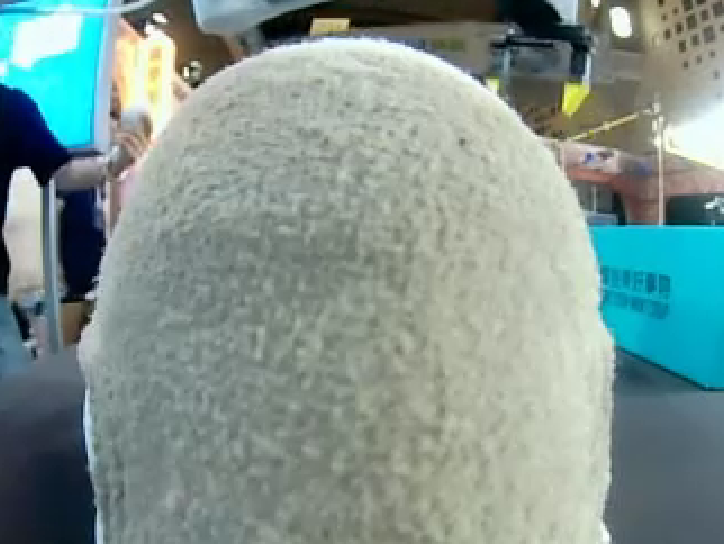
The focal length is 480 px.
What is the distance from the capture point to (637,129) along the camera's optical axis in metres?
5.258

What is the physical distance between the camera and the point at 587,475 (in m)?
0.048

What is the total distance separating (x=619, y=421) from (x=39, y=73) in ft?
5.543

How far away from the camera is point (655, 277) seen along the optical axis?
420 millimetres

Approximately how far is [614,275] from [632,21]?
6.603 metres

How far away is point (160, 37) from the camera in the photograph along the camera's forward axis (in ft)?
14.210

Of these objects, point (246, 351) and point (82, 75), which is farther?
point (82, 75)

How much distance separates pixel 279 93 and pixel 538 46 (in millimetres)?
568

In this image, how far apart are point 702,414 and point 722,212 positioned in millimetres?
6166

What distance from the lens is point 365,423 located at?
0.133 feet

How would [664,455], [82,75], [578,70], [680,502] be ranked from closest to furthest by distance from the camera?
[680,502], [664,455], [578,70], [82,75]

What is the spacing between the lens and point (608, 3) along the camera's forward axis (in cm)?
508.1

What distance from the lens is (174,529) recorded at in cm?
3.9

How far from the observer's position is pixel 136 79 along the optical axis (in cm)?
408.8

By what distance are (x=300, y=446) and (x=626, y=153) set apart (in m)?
6.538

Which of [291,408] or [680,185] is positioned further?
[680,185]

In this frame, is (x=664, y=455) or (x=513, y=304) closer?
(x=513, y=304)

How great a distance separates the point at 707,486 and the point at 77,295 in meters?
2.220

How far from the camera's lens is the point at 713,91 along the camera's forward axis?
4.370m

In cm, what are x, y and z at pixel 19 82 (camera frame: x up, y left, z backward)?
(68.3, 108.5, -115.6)

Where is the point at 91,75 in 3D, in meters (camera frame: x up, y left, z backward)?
(0.662, 0.829, -1.229)

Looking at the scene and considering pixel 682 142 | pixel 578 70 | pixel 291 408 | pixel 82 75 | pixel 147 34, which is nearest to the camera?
pixel 291 408

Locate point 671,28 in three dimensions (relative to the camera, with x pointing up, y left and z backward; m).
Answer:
(3.436, -3.974, -4.650)
